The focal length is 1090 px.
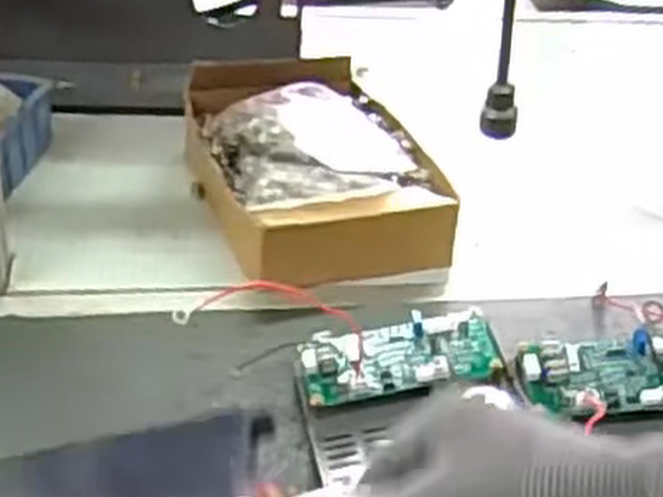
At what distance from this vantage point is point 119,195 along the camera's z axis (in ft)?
2.568

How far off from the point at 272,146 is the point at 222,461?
367 mm

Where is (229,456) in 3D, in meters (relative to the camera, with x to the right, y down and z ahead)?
(-0.038, 0.079, 0.409)

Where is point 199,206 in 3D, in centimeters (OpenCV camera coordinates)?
(-9.2, -2.9, 76.7)

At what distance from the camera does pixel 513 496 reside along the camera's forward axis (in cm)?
31.1

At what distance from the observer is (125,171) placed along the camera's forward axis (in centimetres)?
81.4

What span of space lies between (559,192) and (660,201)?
3.23 inches

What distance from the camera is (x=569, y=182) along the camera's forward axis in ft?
2.999

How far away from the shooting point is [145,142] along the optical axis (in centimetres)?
84.5

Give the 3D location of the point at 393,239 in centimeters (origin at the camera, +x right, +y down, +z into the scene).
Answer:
(4.1, -0.5, 70.6)

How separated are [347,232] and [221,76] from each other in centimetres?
17.9

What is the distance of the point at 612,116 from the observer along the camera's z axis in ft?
3.354

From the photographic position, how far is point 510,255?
0.763 metres

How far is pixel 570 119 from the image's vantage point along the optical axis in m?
1.027

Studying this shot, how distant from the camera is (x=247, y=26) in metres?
0.944

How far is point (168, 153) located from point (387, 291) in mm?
222

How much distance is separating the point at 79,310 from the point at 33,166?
17.4 cm
